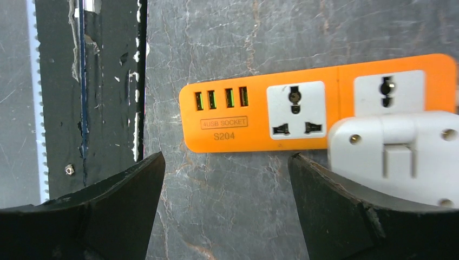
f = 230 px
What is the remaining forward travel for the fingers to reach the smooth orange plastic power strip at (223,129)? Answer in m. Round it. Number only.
0.02
